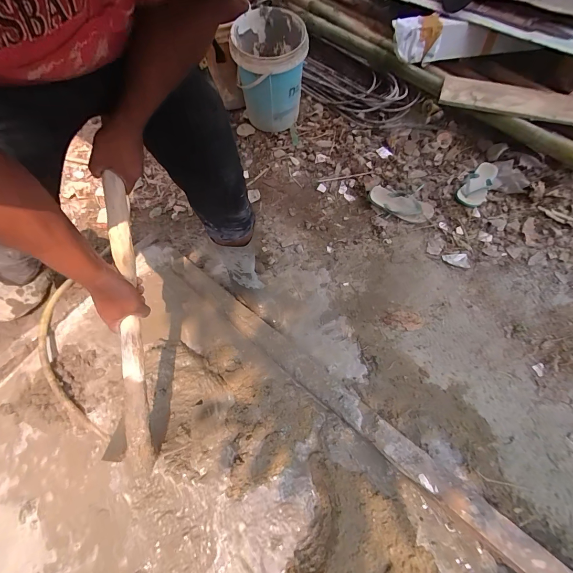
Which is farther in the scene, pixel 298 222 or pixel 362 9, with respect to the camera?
pixel 362 9

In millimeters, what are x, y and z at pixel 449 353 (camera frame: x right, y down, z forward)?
(541, 224, 1006)

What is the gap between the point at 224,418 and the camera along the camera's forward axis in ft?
2.831

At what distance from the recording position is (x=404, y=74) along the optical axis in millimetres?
1451

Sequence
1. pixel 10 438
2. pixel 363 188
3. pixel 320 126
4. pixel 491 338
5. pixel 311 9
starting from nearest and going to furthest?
pixel 10 438 < pixel 491 338 < pixel 363 188 < pixel 320 126 < pixel 311 9

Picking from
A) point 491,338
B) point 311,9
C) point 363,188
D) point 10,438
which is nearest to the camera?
point 10,438

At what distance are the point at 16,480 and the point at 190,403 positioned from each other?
0.509m

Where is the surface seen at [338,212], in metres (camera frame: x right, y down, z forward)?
(0.221, -0.317, 1.293)

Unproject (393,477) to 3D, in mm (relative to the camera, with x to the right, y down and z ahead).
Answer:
(298, 530, 842)

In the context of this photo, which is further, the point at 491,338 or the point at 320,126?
the point at 320,126

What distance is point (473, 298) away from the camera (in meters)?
1.097

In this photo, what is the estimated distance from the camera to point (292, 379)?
2.899 ft

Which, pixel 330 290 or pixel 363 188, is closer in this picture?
pixel 330 290

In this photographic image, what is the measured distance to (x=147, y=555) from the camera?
2.419ft

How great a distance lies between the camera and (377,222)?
125.4cm

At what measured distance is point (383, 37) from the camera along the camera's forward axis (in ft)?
5.101

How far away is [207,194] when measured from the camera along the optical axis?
2.126 feet

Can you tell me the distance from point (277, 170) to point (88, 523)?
53.85 inches

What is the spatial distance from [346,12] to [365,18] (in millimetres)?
117

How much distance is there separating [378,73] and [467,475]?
172.9cm

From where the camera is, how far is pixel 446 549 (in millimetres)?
786

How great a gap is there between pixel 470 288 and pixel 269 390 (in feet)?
2.683

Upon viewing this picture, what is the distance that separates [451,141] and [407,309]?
2.811 feet
